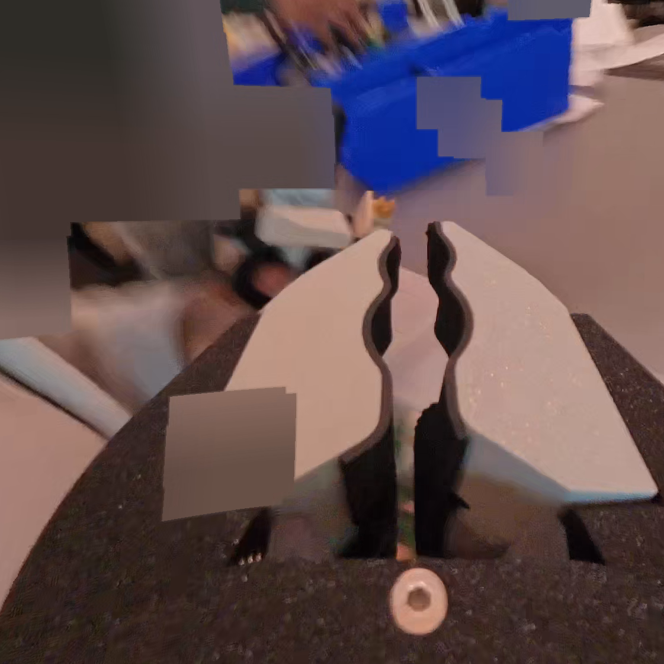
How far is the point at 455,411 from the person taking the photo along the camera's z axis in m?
0.07

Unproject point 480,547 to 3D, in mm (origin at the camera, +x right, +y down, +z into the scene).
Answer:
(48, 66, 153)

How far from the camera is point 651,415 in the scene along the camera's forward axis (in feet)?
0.22

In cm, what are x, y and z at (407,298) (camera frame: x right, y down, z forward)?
(6.1, -2.8, 36.6)

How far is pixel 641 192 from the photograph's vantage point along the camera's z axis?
0.34 meters

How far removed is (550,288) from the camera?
305 millimetres

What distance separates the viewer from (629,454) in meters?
0.06

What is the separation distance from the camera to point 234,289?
10.56 inches

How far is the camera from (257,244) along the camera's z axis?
0.24m

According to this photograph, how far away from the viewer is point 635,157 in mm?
381

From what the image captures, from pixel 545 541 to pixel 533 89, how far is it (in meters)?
0.55

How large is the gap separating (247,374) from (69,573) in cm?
3.3

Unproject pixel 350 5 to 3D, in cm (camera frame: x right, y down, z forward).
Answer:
(3.1, -55.0, 74.4)

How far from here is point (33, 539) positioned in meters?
0.25

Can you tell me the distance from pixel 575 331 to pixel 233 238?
0.656 ft
